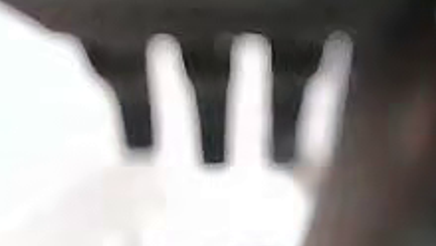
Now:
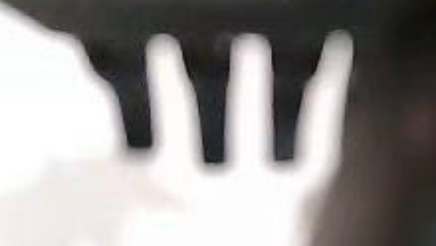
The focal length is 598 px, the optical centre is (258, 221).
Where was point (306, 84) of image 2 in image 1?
on the gripper
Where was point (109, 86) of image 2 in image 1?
on the gripper
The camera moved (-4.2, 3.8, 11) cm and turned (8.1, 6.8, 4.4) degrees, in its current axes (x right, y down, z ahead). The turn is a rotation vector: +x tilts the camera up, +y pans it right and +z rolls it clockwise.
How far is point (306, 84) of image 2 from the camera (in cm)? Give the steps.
Match in image 1: it moves with the camera, so can't triangulate
Estimated depth ≈ 15.9 cm
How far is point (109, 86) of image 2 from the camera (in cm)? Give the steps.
Match in image 1: it moves with the camera, so can't triangulate
Estimated depth ≈ 14.5 cm
